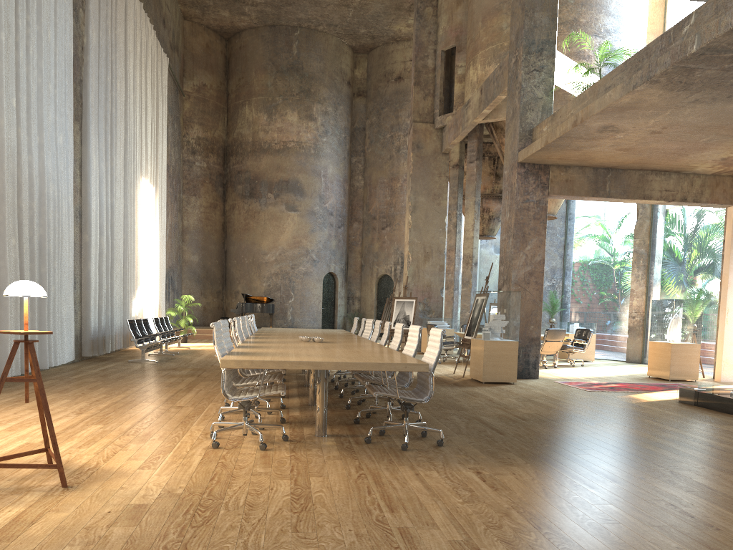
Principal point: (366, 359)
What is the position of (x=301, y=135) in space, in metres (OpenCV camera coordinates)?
(-2.44, -8.45, 23.70)

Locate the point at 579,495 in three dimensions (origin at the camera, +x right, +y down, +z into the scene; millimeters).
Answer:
(1387, 884, 4096)

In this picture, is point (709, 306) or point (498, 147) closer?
point (498, 147)

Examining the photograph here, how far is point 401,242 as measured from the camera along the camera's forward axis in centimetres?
2474

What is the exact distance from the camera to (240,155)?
24217 millimetres

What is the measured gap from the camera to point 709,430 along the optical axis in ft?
22.0

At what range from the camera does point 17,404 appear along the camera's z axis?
6945 millimetres

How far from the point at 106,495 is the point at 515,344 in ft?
25.9

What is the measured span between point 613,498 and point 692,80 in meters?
5.46

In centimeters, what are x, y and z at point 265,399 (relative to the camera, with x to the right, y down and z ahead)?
(-115, 44, 714)

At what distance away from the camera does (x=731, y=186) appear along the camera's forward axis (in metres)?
11.7

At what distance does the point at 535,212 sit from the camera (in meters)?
11.3

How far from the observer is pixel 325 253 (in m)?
24.6

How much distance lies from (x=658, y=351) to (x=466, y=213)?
710 cm

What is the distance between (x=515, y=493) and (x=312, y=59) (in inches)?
912

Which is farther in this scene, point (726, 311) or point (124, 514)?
point (726, 311)

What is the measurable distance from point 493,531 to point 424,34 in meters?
17.5

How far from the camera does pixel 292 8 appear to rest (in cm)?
2198

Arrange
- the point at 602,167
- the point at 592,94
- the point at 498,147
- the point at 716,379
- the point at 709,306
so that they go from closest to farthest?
the point at 592,94, the point at 602,167, the point at 716,379, the point at 498,147, the point at 709,306

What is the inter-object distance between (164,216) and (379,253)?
894 centimetres

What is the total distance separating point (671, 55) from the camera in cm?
668

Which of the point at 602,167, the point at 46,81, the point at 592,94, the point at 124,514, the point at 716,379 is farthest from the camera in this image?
the point at 716,379

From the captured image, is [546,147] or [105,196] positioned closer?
[546,147]
